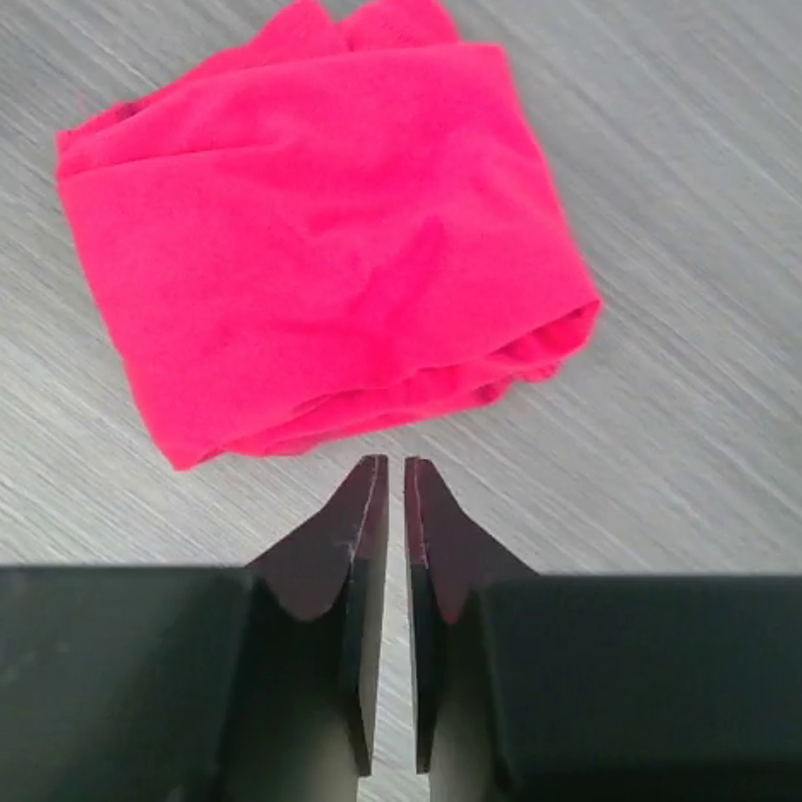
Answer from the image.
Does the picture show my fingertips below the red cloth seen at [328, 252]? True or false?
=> True
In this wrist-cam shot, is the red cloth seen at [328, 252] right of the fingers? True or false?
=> False
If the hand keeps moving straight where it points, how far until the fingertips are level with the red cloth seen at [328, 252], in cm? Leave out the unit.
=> 13.1
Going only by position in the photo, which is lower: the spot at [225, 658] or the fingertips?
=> The spot at [225, 658]
